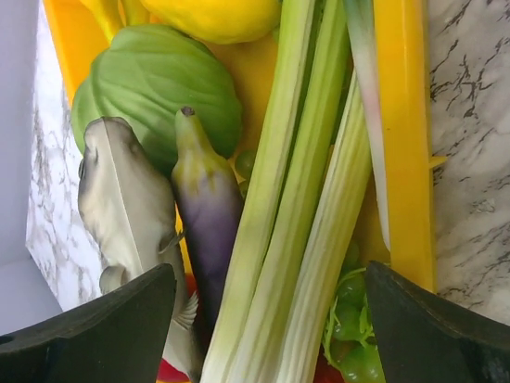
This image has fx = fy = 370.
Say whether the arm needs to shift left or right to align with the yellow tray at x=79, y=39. That's left.
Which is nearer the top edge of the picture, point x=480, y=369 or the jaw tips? The jaw tips are nearer the top of the picture than point x=480, y=369.
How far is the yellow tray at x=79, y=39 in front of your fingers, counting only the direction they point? The yellow tray at x=79, y=39 is 176 mm ahead.
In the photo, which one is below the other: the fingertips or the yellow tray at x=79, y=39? In the photo, the fingertips are below the yellow tray at x=79, y=39.
